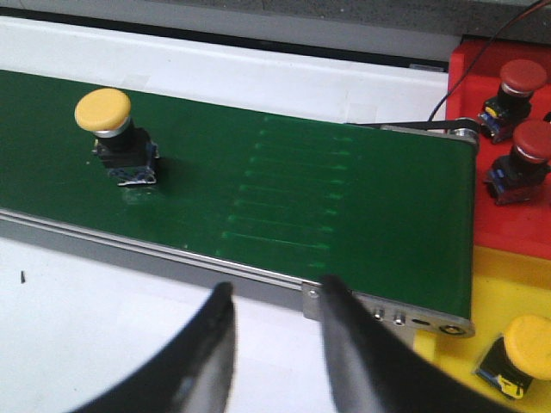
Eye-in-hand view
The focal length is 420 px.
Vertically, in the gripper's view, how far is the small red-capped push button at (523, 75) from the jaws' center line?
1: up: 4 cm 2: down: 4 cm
1
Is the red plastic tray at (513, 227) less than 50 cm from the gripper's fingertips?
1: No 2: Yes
2
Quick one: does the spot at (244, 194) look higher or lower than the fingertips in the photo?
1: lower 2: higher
2
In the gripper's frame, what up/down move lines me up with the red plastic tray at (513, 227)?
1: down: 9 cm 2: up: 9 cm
1
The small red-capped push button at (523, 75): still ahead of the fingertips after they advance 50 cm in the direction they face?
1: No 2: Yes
1
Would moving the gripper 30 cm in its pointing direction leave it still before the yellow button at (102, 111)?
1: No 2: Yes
1
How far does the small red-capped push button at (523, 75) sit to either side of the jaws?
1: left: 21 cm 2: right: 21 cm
2
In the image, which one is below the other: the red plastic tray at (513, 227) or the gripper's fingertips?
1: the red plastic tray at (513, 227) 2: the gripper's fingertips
2
